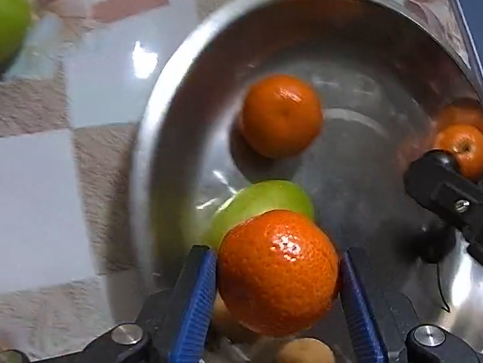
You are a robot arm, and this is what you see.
(1) Depth estimate for the orange near x=276, y=262, please. Answer in a sentence.
Solution: It's roughly 0.106 m from the lens.
(2) How wide does the orange near x=276, y=262 measure? Tell me briefly.
Solution: Maybe 0.035 m.
